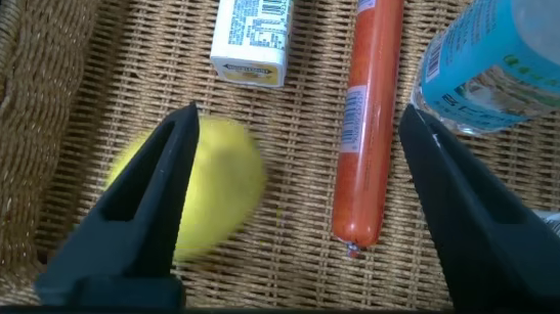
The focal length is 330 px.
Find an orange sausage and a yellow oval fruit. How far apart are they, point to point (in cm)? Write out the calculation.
Orange sausage: at (363, 161), depth ≈ 18.8 cm
Yellow oval fruit: at (227, 176), depth ≈ 17.6 cm
Offset across the image ≈ 7.6 cm
Depth offset = 18.8 - 17.6 = 1.2 cm
Straight-line distance = sqrt(offset across the image^2 + depth offset^2) = sqrt(7.6^2 + 1.2^2) = 7.7 cm
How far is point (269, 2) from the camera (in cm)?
18.4
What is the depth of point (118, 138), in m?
0.218
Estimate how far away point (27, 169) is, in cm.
18.8
